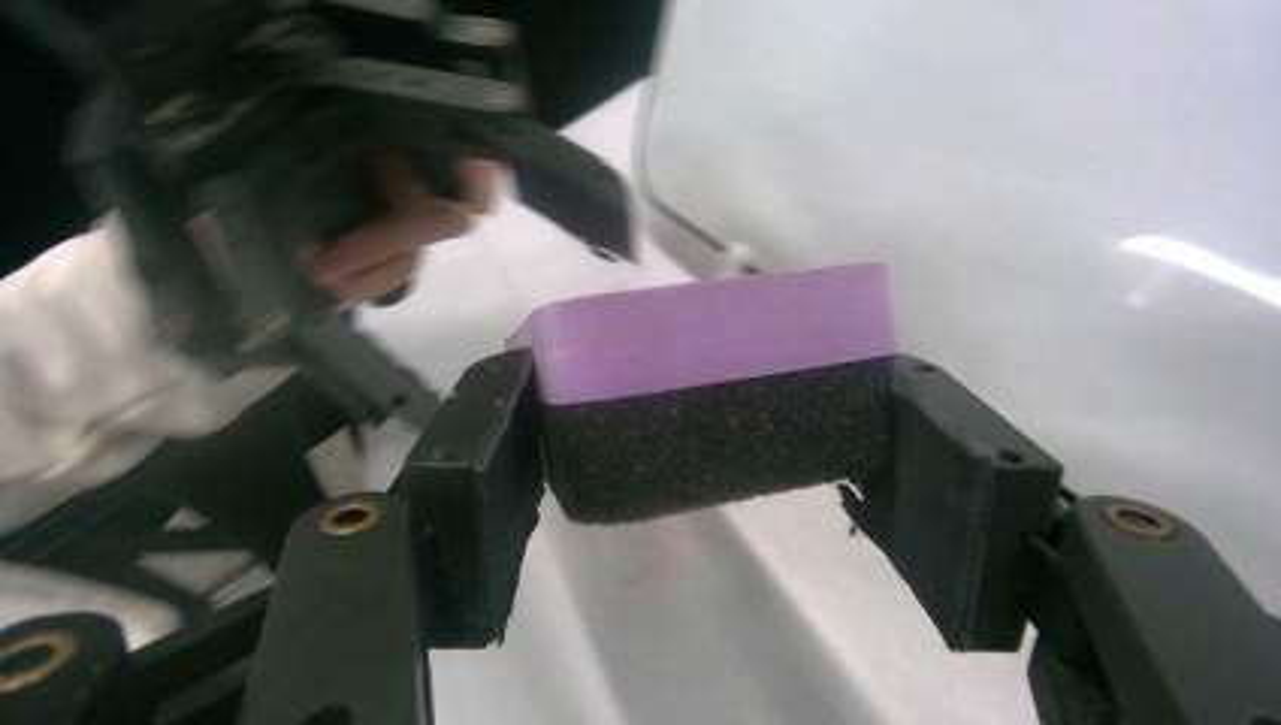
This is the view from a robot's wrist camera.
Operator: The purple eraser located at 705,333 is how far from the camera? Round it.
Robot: 3 in or so.
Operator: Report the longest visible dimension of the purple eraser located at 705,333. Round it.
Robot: Roughly 2 in at its longest.
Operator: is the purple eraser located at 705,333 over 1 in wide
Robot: No.
